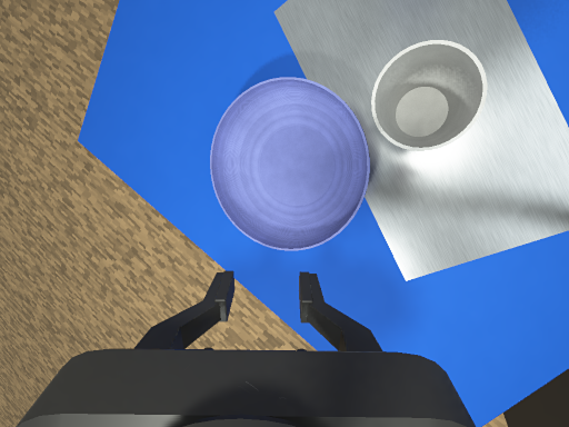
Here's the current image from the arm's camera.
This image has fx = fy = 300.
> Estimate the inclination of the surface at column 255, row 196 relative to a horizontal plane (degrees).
approx. 26°
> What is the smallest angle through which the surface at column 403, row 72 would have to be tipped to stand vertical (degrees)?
approx. 7°
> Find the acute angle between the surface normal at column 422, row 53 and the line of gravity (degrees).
approx. 83°
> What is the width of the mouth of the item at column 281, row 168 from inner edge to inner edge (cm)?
approx. 21 cm
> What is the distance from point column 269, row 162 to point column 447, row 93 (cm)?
approx. 24 cm
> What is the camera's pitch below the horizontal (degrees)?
approx. 65°
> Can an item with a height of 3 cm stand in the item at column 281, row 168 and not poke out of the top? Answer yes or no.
yes
